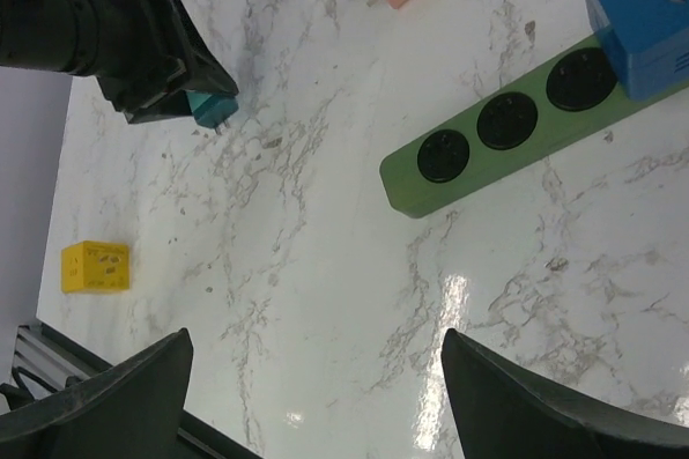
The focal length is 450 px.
Input: If you faced the camera, which of your ears, right or left, would be farther from the green power strip?
Output: Right.
Input: Is it wrong to say the green power strip isn't to the left of the blue block at (645,35)?
Output: Yes.
Input: In the camera view, is neither 'the gripper is left of the blue block at (645,35)' nor 'the blue block at (645,35) is right of the gripper' false?
Output: Yes.
Input: Cropping away the upper part of the picture bit by bit, which of the blue block at (645,35) or the green power strip is the last to remain?
Output: The green power strip.
